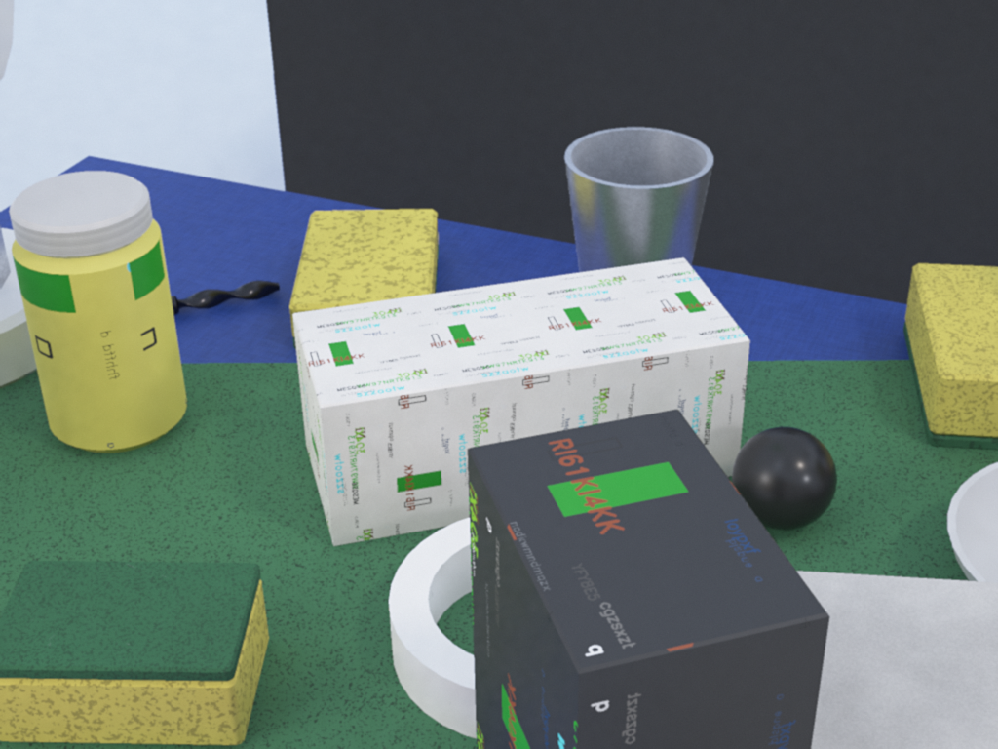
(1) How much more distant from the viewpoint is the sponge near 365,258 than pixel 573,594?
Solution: 413 millimeters.
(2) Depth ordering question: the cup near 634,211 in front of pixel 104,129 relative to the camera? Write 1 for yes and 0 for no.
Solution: 1
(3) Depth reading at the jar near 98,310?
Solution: 622 millimeters.
